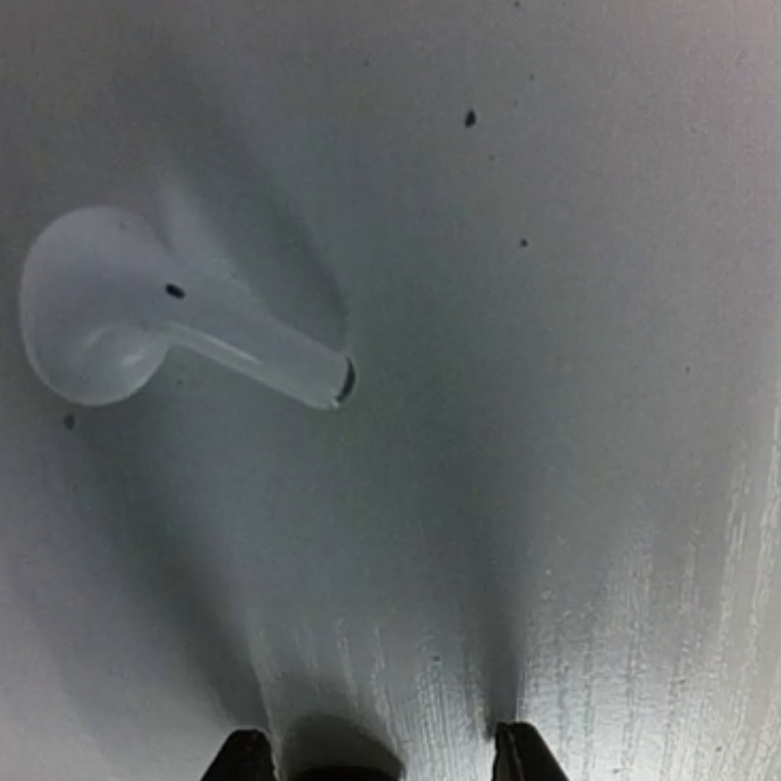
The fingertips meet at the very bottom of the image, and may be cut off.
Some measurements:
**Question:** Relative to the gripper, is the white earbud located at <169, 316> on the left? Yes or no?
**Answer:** Yes

